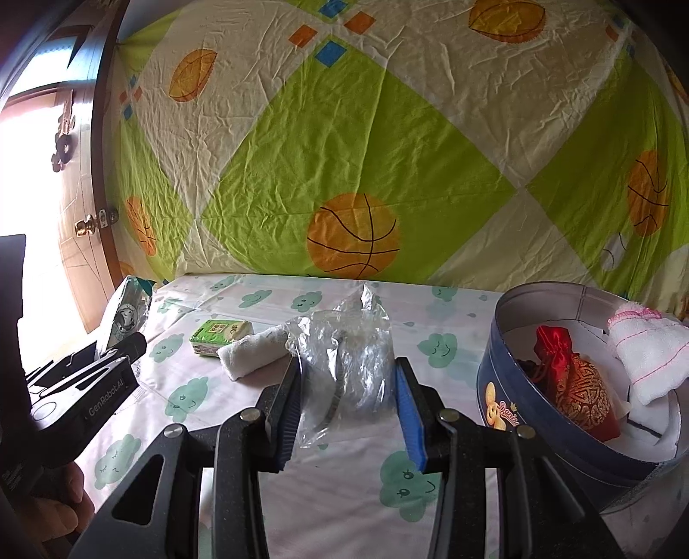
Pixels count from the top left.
Is the surface at (x=442, y=156) at less than 20 cm from the camera? Answer: no
The surface at (x=353, y=270) to the surface at (x=264, y=368), how far? Answer: 23.2 cm
Distance between the surface at (x=195, y=398) and the surface at (x=219, y=331) please Answer: 8.9 cm
What distance separates the surface at (x=515, y=183) from the surface at (x=542, y=173)? Answer: 4.9 cm
From where the camera is, is the surface at (x=219, y=331) the more distant one compared to the surface at (x=195, y=398)? Answer: yes
Guess how far the surface at (x=264, y=368) is from the lens. Answer: 26.1 cm
